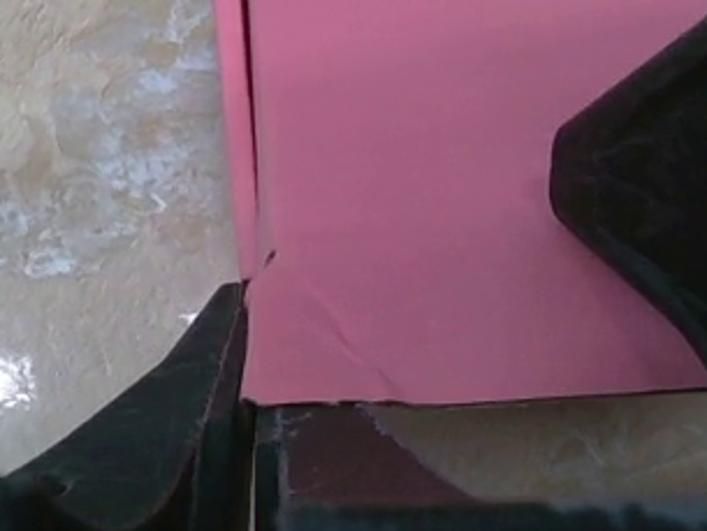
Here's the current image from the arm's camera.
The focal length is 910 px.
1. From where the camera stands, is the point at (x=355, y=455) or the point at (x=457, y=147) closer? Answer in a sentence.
It looks like the point at (x=355, y=455) is nearer.
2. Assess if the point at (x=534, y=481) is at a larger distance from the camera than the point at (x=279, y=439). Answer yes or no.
Yes
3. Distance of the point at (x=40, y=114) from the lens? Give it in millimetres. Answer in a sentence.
The point at (x=40, y=114) sits about 181 mm away.
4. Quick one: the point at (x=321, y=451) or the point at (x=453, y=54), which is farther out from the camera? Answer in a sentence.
That would be the point at (x=453, y=54).
